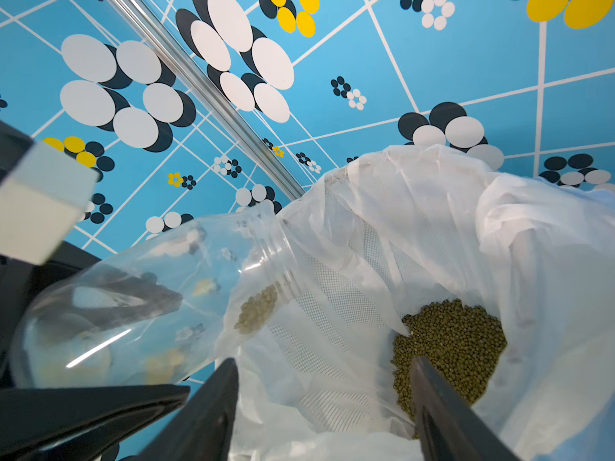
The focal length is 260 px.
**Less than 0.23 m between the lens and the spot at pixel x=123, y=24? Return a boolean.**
false

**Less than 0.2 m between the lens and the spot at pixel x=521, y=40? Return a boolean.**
false

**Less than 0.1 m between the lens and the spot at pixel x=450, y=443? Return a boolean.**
true

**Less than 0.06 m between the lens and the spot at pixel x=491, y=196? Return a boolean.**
false

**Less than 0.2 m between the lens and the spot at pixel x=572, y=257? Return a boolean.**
true

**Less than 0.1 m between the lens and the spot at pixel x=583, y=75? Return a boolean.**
false

